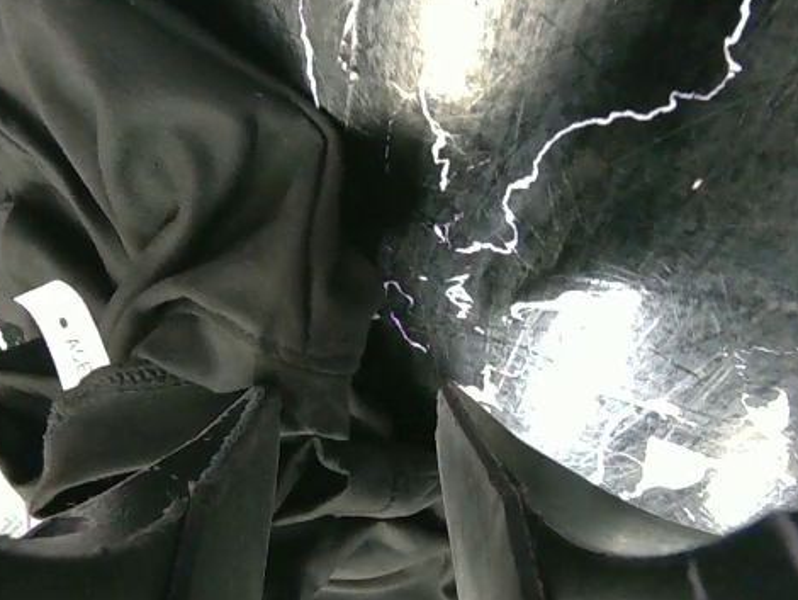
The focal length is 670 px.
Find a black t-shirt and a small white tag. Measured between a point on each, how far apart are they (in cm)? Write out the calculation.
Black t-shirt: at (151, 186), depth ~ 13.5 cm
Small white tag: at (68, 342), depth ~ 14.7 cm
Difference in the image plane ~ 3.9 cm
Depth difference = 14.7 - 13.5 = 1.2 cm
Distance = sqrt(difference in the image plane**2 + depth difference**2) = sqrt(3.9**2 + 1.2**2) = 4.1 cm
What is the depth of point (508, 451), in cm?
10.3
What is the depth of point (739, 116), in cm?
9.3
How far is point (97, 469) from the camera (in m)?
0.14
